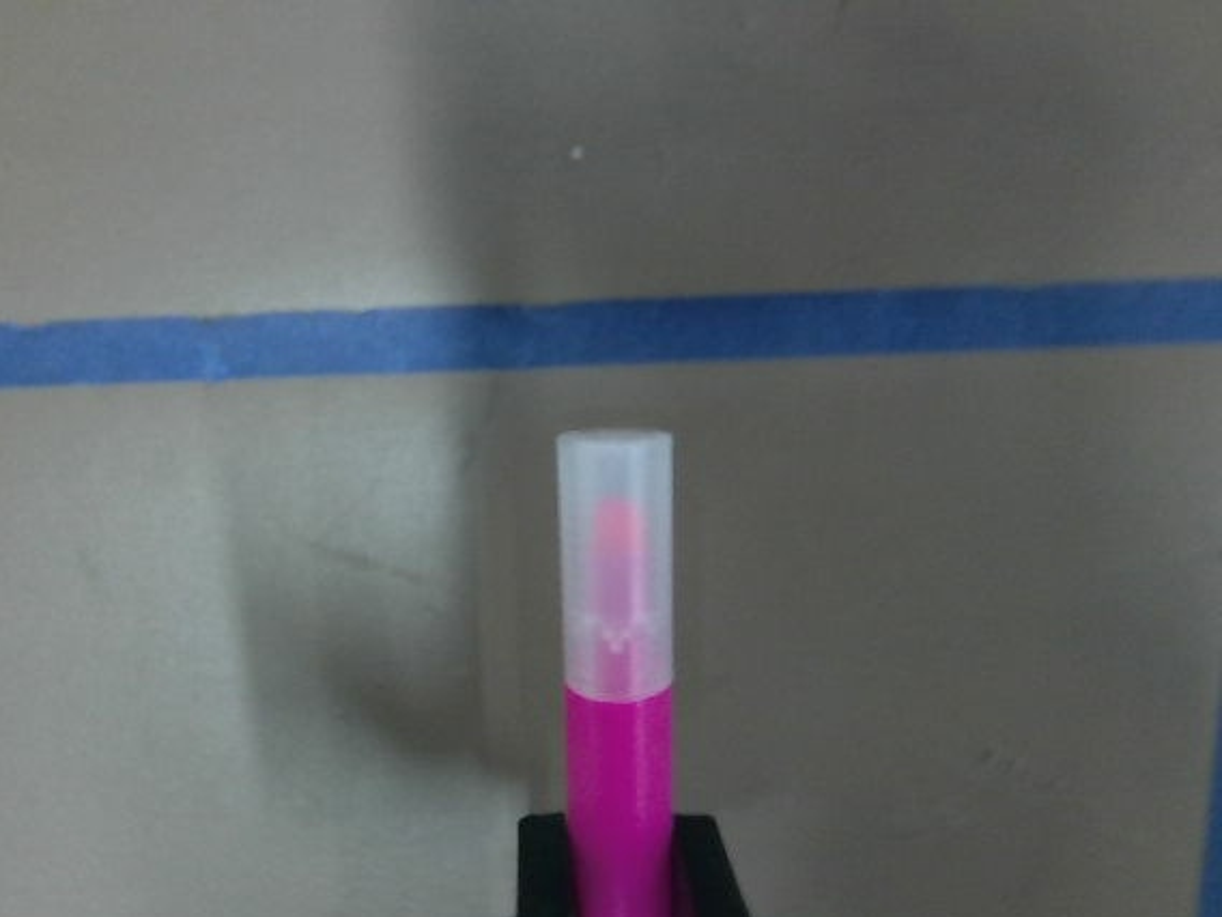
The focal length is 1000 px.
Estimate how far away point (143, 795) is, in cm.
17.3
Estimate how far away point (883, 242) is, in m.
0.154
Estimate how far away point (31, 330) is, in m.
0.159
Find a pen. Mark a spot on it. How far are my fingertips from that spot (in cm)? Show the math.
Where the fingertips would meet: at (616, 878), depth ≈ 16.0 cm
Pen: at (612, 472), depth ≈ 13.7 cm
Forward = object depth - fingertip depth = 13.7 - 16.0 = -2.3 cm
Right of the fingertips ≈ -0.2 cm
Down from the fingertips ≈ -6.4 cm
Total distance = √(forward² + right² + down²) = √((-2.3)² + (-0.2)² + (-6.4)²) = 6.8 cm
